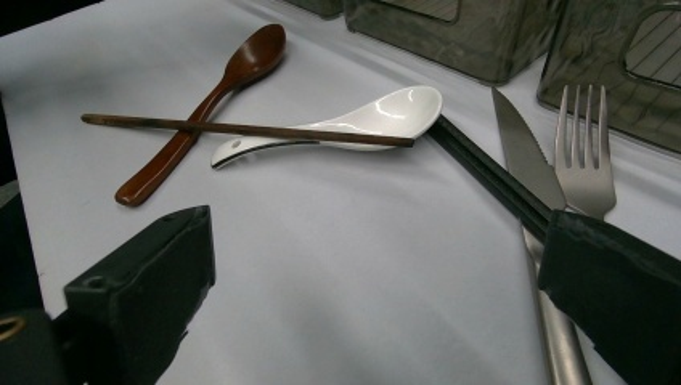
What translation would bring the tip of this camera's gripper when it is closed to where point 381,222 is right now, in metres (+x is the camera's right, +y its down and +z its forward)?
(0.010, 0.007, 0.051)

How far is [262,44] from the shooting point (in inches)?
10.49

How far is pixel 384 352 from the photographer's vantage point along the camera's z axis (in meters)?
0.126

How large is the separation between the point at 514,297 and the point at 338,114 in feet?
0.471

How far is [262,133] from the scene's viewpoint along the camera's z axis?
199mm

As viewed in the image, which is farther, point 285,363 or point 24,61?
point 24,61

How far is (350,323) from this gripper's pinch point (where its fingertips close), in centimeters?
5.0

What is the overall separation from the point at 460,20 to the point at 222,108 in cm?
16.6

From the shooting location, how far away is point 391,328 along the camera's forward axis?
0.431 feet

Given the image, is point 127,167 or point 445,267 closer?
point 445,267

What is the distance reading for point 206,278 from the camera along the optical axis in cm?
7.9

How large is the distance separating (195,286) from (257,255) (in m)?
0.088

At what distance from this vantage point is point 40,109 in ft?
0.946

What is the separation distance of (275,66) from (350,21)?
0.241ft

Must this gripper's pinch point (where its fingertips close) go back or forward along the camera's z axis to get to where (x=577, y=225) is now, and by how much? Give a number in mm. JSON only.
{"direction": "back", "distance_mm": 39}

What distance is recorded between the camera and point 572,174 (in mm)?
161

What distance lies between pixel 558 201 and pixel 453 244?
1.99 inches

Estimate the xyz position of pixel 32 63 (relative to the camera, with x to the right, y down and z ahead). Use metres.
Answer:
(-0.314, -0.132, 0.354)

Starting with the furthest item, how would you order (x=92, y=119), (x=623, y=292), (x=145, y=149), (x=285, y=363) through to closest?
(x=92, y=119) → (x=145, y=149) → (x=285, y=363) → (x=623, y=292)

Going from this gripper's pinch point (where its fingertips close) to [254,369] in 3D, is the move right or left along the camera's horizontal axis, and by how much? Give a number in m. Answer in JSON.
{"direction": "left", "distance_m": 0.041}

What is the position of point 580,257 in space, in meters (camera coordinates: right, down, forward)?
(0.050, 0.014, 0.072)

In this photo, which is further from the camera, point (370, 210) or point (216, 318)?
point (370, 210)

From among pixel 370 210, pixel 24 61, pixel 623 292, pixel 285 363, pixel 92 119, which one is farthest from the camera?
pixel 24 61

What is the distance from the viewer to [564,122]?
0.180 metres

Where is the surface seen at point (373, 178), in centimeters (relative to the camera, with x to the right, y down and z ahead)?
(1.7, -0.7, 18.2)

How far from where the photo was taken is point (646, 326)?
6.1 cm
